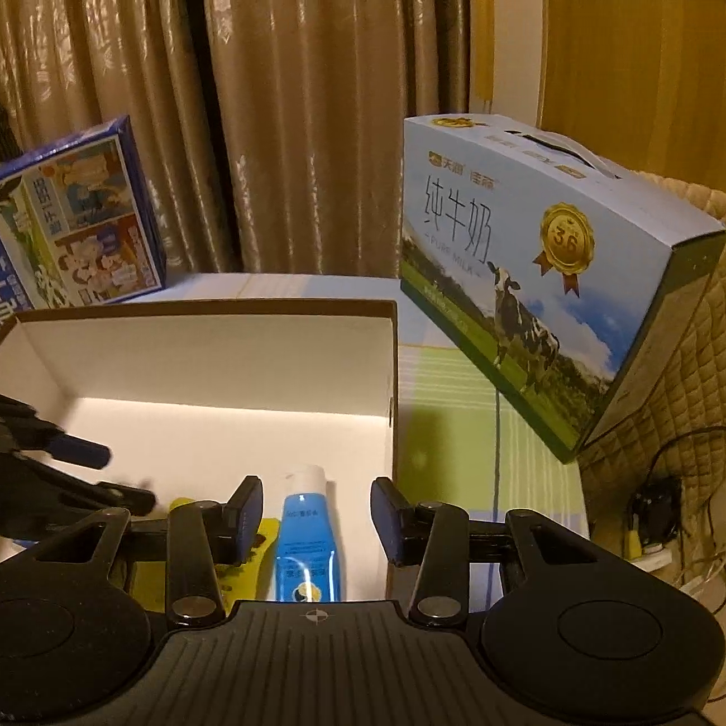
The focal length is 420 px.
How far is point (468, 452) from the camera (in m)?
0.316
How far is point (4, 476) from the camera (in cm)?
15.0
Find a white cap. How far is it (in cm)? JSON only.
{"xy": [306, 479], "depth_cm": 28.4}
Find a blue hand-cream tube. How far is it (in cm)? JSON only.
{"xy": [306, 571], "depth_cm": 24.9}
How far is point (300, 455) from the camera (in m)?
0.326
